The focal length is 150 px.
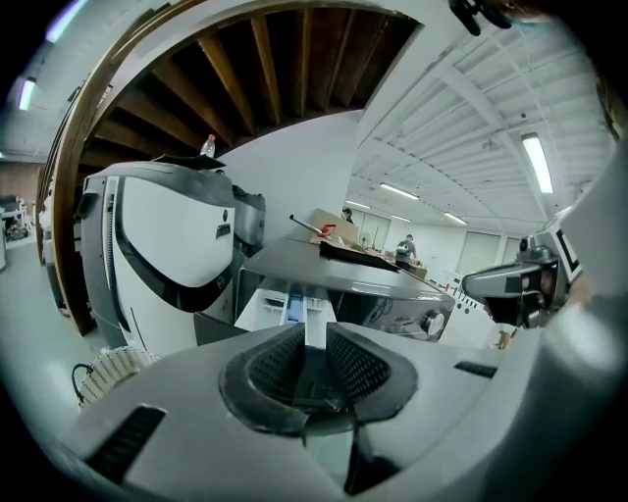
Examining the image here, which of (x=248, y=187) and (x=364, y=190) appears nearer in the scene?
(x=248, y=187)

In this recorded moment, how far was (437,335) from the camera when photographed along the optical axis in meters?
0.326

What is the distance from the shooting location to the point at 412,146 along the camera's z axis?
180.5 centimetres

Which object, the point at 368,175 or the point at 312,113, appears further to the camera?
the point at 368,175

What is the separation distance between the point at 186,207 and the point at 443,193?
448.2 centimetres

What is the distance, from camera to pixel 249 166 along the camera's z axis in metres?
1.387

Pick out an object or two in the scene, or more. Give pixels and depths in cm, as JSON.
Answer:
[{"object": "drawer", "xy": [284, 309], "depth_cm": 25.1}]

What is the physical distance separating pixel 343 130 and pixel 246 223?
1523mm

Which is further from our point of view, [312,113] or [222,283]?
[312,113]

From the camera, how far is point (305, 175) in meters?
1.517

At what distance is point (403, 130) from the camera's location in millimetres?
1550

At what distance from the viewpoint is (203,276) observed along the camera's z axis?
17.76 inches

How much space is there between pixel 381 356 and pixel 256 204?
122.2 centimetres

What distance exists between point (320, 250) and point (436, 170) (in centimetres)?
309.5

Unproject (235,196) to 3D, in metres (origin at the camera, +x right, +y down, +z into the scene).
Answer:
(-0.579, -0.399, 0.978)

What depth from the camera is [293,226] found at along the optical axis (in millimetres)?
1642

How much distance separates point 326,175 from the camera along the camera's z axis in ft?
5.129

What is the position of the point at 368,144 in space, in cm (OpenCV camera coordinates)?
(90.6, -180.0, 211.0)
